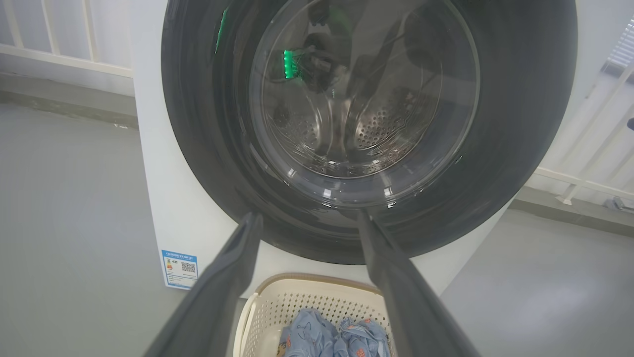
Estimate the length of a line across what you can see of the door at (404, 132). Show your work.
Real size ≈ 46.1 cm
Endpoints: (173, 132), (555, 132)
Apparent size = 555 − 173 = 382 px
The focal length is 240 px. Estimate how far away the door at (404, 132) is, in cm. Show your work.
Distance = focal length × real size / apparent size = 240 × 46.1 / 382 = 29.0 cm
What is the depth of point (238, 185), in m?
0.342
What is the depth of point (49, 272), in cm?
48.8
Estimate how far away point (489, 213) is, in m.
0.333
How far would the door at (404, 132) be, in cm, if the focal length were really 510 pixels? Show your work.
Distance = focal length × real size / apparent size = 510 × 46.1 / 382 = 61.5 cm
